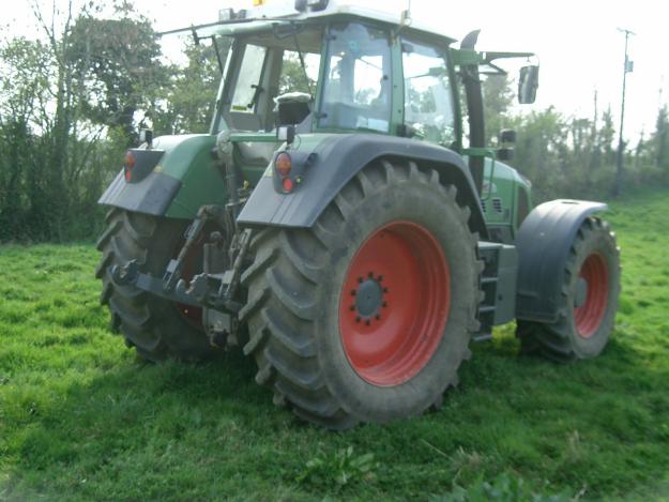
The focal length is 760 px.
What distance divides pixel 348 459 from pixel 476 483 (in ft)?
2.21

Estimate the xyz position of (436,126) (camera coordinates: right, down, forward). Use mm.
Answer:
(701, -855, 5211)

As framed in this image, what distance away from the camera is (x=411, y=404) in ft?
13.4

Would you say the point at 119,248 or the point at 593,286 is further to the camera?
the point at 593,286

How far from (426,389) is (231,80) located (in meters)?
2.62

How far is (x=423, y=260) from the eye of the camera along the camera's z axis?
4.51 meters

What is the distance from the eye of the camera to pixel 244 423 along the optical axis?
394cm

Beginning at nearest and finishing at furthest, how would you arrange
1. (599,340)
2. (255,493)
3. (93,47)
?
(255,493), (599,340), (93,47)

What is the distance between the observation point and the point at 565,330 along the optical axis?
544cm

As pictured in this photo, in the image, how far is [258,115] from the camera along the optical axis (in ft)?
17.6

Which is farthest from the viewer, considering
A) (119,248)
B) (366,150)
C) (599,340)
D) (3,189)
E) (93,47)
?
(93,47)

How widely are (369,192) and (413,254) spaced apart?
0.78 metres

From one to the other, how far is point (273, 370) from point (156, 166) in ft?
5.68

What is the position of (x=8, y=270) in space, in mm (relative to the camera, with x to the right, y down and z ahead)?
(-3905, 230, 9047)

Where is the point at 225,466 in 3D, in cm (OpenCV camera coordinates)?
(-49, 97, 340)

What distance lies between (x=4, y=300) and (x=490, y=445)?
5.04 metres

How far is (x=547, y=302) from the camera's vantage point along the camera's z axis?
5316 mm

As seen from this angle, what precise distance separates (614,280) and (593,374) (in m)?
1.17

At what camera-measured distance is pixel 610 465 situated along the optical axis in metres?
3.62

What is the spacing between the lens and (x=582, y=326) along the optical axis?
6027 millimetres

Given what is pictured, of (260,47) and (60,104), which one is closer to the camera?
(260,47)

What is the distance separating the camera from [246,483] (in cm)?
327

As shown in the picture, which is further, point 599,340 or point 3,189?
point 3,189
